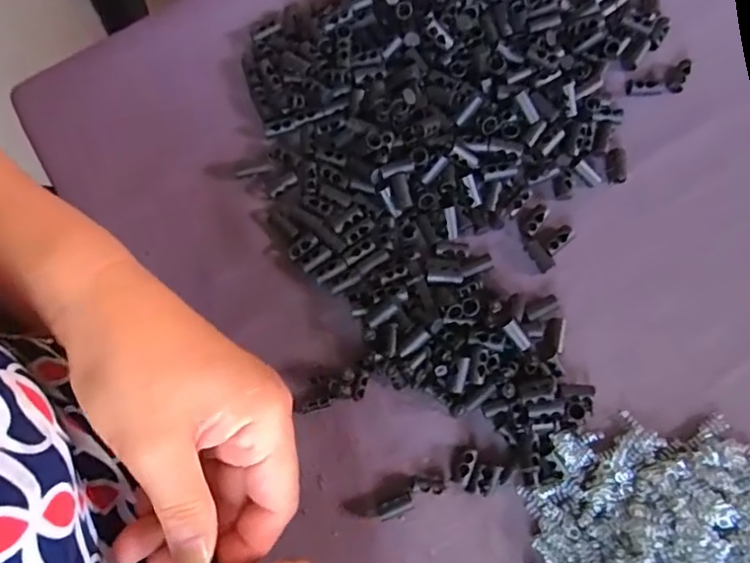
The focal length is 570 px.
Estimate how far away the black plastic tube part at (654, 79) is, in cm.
32.7
